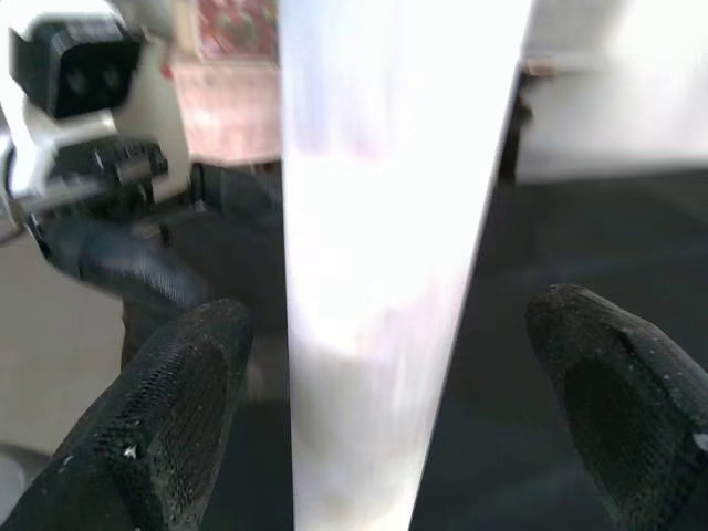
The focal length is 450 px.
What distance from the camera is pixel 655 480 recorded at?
0.061 metres

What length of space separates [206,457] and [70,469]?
20mm

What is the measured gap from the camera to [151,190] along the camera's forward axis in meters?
0.215

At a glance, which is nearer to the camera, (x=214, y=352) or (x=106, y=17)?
(x=214, y=352)

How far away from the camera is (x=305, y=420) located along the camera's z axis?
0.071 metres

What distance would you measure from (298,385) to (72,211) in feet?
0.529

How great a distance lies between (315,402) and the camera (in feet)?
0.237

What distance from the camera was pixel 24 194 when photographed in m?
0.183

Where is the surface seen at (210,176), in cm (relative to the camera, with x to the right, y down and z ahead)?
(-7.4, -4.3, 23.2)

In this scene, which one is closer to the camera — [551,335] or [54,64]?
[551,335]

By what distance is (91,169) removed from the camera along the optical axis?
0.188m

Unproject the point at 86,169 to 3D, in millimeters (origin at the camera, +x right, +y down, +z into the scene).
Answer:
(-112, -38, 187)

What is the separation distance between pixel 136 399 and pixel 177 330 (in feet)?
0.059

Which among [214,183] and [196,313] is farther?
[214,183]

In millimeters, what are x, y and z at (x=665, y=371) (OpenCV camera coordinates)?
(44, 16, 64)

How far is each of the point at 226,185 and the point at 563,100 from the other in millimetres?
815

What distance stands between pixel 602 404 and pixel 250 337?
6.7 centimetres

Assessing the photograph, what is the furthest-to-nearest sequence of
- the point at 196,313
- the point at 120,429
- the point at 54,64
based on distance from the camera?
the point at 54,64 → the point at 196,313 → the point at 120,429

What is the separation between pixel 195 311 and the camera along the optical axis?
0.293ft

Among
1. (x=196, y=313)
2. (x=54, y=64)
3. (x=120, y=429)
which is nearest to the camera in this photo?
(x=120, y=429)

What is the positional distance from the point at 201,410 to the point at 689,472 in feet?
0.226

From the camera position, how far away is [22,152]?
186 mm

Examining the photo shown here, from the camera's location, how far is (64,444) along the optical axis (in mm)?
61
